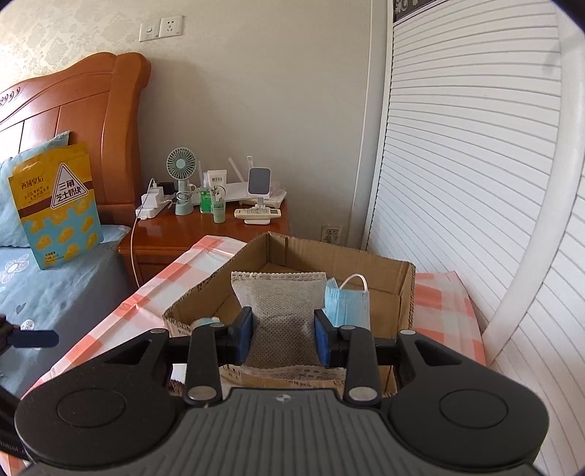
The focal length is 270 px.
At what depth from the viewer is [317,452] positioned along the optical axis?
40 mm

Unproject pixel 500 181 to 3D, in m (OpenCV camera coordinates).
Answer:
(0.376, -0.122, 0.351)

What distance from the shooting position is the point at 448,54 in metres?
0.419

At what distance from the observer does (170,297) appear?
0.413 metres

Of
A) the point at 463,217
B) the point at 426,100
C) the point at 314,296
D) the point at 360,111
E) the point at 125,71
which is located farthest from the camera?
the point at 360,111

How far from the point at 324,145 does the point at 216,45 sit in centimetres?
55.4

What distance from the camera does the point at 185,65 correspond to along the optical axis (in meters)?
0.767

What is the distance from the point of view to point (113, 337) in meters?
0.326

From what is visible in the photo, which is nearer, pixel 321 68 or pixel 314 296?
pixel 314 296

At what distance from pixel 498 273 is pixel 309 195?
2.564 ft

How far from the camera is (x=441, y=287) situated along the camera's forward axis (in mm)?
445

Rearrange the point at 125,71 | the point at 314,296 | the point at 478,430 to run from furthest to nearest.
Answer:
the point at 125,71 > the point at 314,296 > the point at 478,430

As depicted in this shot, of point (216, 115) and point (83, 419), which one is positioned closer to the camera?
point (83, 419)

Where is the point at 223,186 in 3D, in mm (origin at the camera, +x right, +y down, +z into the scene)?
(-168, -180, 740)

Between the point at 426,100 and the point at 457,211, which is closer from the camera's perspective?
the point at 457,211

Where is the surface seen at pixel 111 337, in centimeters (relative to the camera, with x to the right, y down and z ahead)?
(-24.9, 12.5, 32.5)

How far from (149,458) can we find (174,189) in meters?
0.992

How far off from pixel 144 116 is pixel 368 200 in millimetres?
933

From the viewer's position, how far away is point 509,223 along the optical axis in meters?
0.336

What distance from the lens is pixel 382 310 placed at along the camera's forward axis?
0.387 meters

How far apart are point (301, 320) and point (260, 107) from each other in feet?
3.027

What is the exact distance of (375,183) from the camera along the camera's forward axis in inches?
37.86

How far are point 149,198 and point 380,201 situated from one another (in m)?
0.793
